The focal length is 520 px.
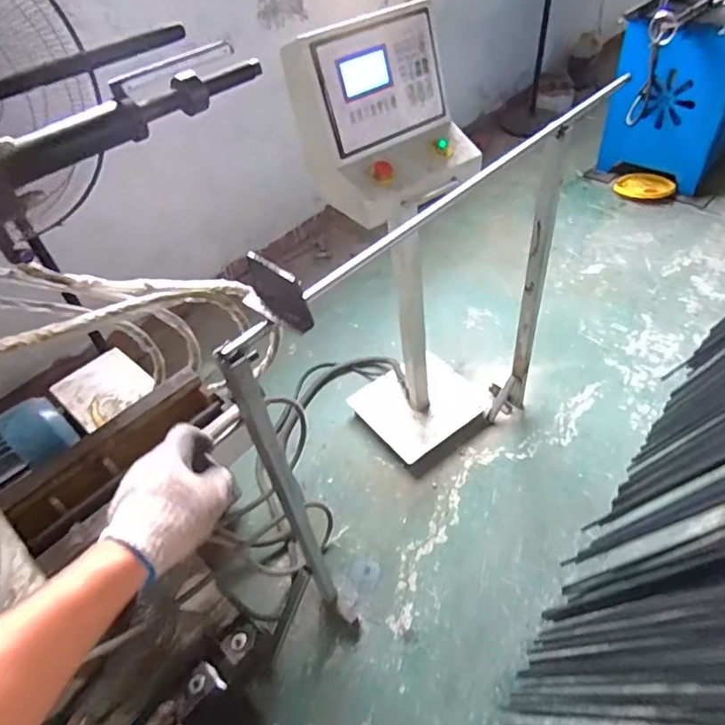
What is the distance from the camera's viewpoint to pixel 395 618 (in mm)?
1440

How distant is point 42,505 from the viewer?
1.173m

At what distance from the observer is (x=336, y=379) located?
211.6 centimetres

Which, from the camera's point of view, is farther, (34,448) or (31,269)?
(34,448)

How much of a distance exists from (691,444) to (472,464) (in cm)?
82.1

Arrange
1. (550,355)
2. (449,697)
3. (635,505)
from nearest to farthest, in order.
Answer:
1. (635,505)
2. (449,697)
3. (550,355)

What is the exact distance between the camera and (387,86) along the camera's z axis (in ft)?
3.885

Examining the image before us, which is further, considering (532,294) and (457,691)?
(532,294)

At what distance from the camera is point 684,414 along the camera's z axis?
1.181m

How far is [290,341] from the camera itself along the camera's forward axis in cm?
224.8

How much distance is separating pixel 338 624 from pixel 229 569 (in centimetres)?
34.0

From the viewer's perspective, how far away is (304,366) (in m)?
2.261

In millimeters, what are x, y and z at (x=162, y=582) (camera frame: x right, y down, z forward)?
(-488, 538, 1283)

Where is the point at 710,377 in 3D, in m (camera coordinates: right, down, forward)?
(0.814, 0.036, 1.178)

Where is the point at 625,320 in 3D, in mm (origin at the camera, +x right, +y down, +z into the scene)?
(1113, -175, 2152)

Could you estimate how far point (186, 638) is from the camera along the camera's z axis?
1.318 meters

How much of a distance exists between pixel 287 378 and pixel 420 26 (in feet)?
4.694

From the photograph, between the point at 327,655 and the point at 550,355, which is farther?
the point at 550,355

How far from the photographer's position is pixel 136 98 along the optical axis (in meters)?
0.887

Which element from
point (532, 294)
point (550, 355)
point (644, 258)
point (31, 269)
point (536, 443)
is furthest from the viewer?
point (644, 258)

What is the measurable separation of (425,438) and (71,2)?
6.062 ft

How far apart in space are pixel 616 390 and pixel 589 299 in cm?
53.8

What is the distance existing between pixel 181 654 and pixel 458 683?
2.330 ft
